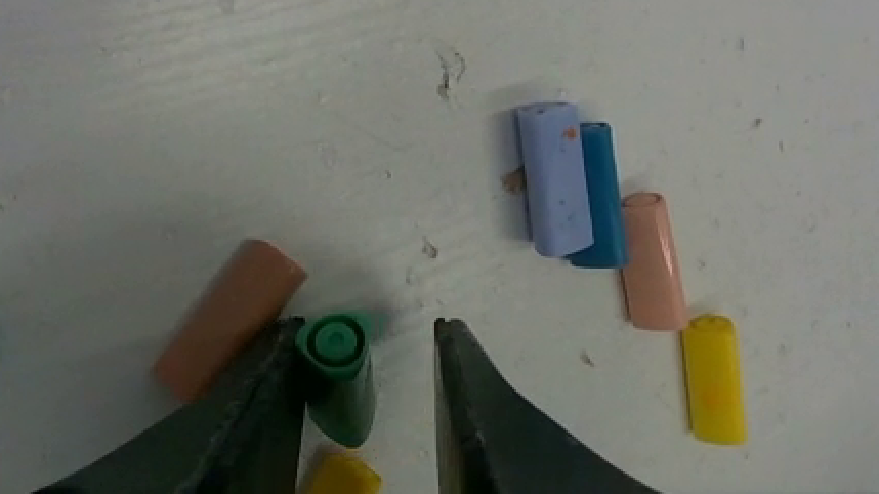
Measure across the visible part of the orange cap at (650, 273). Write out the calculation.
Real size ≈ 3.1 cm
Endpoints: (638, 193), (659, 329)
Apparent size = √((659 - 638)² + (329 - 193)²) = 138 px
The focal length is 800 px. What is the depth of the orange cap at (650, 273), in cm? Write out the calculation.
Depth = focal length · real size / apparent size = 800 · 3.1 / 138 = 18.0 cm
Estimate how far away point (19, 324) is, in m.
0.130
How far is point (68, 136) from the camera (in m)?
0.129
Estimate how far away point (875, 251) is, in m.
0.225
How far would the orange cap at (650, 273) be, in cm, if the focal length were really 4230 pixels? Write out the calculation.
Depth = focal length · real size / apparent size = 4230 · 3.1 / 138 = 95.0 cm
